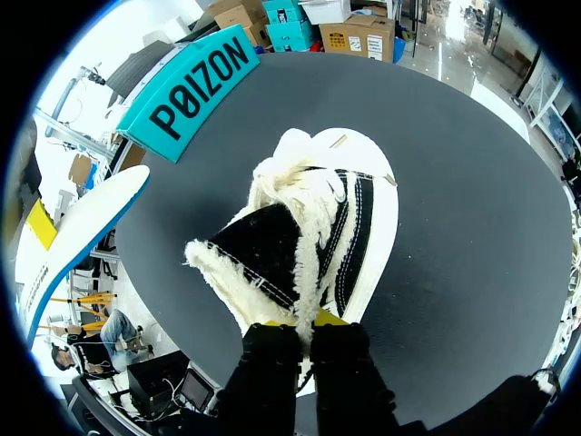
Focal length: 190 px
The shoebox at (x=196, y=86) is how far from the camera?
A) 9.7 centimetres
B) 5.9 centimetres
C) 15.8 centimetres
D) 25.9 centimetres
D
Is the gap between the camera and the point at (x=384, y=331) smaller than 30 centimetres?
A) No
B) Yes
B
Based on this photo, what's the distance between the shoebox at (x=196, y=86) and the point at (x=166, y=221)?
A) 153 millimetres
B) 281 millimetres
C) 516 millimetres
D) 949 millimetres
B
